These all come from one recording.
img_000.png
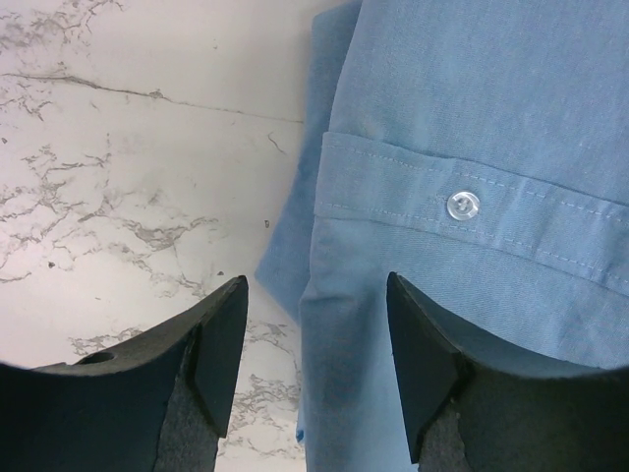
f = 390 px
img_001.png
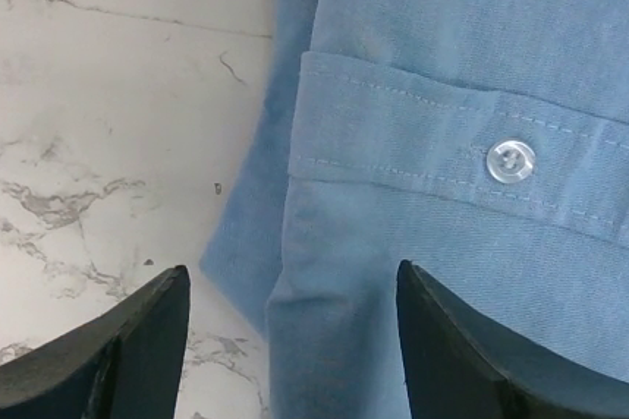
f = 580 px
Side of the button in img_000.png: right.
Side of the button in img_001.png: right.
